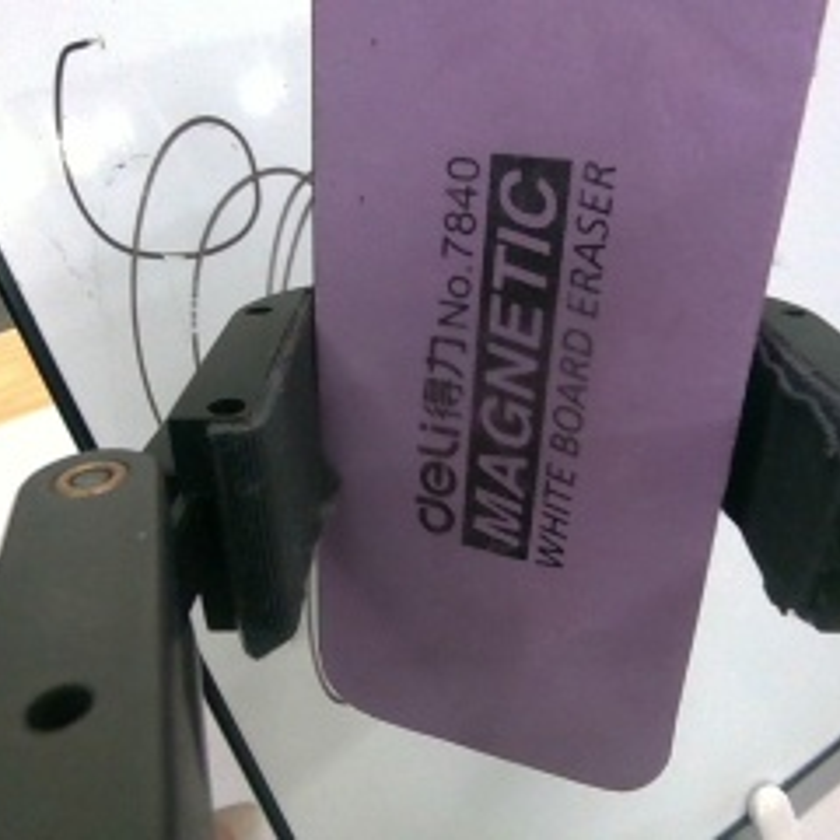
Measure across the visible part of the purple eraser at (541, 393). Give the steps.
True size: about 5.3 cm
Endpoints: (323, 393), (740, 393)
Size in pixels = 740 - 323 = 417 px
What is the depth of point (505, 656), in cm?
10.5
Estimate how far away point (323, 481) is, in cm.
10.5
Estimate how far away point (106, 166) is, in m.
0.14
